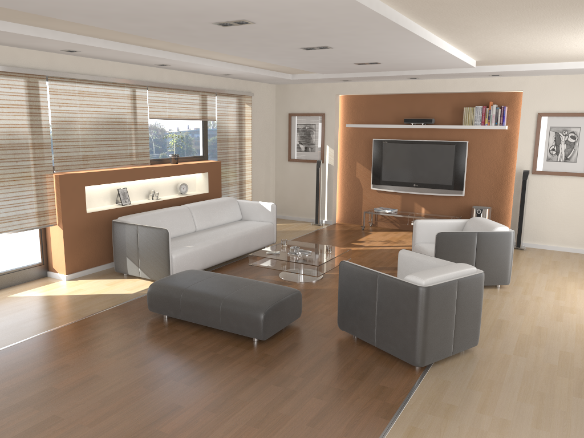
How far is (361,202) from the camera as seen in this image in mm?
9168

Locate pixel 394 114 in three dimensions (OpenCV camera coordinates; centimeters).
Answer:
(174, -177, 862)

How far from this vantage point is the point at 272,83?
30.0 ft

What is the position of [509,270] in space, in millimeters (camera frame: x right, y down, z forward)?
(2397, 564, 5586)

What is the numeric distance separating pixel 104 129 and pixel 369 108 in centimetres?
460

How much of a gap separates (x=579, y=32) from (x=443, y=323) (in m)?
2.84

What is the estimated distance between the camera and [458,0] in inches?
131

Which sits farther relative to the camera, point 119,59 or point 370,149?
point 370,149

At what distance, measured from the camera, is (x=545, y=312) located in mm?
4937

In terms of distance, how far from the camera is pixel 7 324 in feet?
14.8

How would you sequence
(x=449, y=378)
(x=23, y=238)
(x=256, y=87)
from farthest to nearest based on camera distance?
(x=256, y=87), (x=23, y=238), (x=449, y=378)

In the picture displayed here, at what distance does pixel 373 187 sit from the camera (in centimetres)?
892

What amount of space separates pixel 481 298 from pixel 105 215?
14.4 ft

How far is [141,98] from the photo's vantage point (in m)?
6.57

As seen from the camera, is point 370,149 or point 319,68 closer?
point 319,68

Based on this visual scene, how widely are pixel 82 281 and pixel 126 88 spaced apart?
2439 millimetres

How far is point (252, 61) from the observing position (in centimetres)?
670

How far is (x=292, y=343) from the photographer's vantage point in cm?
418

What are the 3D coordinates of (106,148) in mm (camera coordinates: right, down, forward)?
(-2266, -860, 6174)

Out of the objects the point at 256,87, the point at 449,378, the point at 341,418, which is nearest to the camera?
the point at 341,418

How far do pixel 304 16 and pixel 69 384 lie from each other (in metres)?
3.01

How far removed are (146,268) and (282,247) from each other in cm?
161

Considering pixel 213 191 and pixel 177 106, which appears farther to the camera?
pixel 213 191
